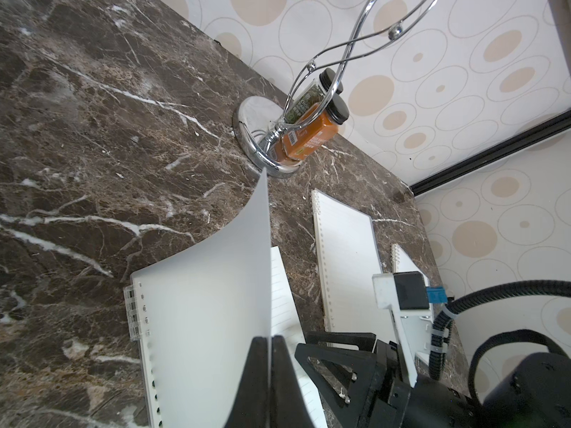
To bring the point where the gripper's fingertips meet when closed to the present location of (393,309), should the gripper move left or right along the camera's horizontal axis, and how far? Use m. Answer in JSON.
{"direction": "right", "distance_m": 0.109}

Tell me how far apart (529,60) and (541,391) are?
2.193 feet

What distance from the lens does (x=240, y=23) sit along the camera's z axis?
0.450 metres

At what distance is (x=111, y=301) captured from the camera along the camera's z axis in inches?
7.65

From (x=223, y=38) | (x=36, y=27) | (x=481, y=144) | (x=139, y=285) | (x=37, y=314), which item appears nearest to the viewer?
(x=37, y=314)

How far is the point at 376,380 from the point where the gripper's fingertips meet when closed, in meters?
0.172

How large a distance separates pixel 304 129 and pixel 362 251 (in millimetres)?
259

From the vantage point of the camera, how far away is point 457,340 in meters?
0.637

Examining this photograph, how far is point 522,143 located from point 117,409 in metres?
1.014

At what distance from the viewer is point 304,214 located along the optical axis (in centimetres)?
41.8

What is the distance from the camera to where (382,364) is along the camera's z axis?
0.221 m

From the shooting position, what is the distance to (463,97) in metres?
0.625

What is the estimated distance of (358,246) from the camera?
0.491 meters

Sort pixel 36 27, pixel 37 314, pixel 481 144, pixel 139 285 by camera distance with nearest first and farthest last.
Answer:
pixel 37 314 → pixel 139 285 → pixel 36 27 → pixel 481 144

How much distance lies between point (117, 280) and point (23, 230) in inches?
3.07

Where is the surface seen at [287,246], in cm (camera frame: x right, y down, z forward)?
(0.2, 4.7, 36.2)

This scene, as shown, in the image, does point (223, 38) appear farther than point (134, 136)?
Yes

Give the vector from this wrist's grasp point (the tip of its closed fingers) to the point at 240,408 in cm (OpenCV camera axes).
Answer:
(-0.4, -0.3, -3.4)

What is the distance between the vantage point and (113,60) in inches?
10.96

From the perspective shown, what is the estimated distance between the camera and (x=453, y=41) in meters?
0.516

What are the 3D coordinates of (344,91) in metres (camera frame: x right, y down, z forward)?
(0.139, -0.277, 0.594)

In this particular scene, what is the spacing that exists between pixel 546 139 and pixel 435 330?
792mm

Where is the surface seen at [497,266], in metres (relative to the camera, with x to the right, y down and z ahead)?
(0.576, 0.136, 0.708)

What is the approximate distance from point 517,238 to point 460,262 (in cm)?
14.1

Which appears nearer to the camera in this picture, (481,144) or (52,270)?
(52,270)

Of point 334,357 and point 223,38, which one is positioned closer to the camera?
point 334,357

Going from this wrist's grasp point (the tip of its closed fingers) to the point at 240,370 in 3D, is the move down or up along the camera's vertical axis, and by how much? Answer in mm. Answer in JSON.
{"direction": "down", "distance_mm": 17}
